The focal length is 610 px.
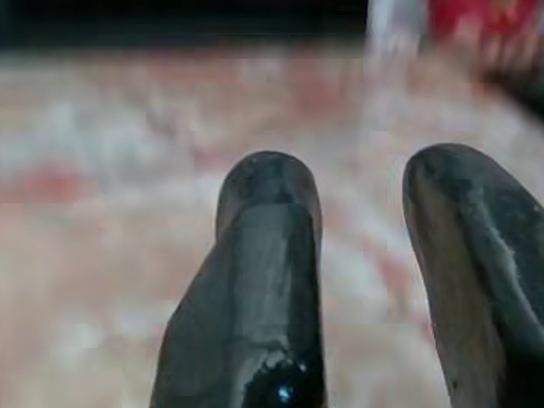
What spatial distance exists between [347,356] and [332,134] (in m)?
0.279

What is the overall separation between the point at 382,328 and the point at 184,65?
55.7cm

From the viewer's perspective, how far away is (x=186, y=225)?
39.3 cm

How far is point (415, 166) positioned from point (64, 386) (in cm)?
22.6

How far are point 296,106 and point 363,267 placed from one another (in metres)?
0.287

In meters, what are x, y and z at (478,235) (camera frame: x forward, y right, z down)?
(0.071, 0.024, 0.004)

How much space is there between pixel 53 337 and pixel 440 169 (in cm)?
26.0

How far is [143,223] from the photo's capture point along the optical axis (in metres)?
0.396

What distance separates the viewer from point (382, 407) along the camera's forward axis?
0.845 feet

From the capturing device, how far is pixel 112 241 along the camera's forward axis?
37.7cm

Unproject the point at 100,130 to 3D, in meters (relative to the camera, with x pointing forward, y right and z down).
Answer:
(0.544, -0.155, -0.067)

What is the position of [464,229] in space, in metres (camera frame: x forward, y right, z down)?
(0.073, 0.024, 0.003)

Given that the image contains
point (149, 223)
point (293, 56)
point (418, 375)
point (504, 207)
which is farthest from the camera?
point (293, 56)

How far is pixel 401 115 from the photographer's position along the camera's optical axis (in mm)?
573

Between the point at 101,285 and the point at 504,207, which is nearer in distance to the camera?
the point at 504,207

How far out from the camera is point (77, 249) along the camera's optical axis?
1.213ft

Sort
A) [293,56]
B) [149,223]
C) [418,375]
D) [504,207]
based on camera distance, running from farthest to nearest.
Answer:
[293,56] → [149,223] → [418,375] → [504,207]

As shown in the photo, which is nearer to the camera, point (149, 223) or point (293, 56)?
point (149, 223)

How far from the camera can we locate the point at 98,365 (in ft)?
0.926

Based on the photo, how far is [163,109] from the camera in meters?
0.596

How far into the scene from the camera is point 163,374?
0.066m

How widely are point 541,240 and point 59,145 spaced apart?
1.632ft
